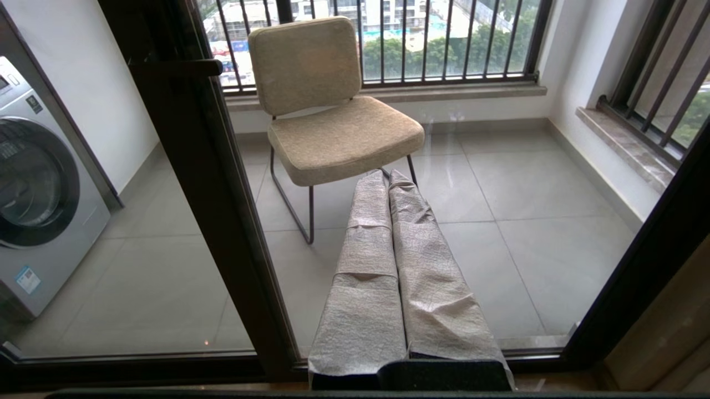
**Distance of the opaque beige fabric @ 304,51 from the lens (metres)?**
1.67

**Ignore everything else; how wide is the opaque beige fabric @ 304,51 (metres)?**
0.51

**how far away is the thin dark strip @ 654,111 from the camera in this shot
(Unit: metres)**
1.63

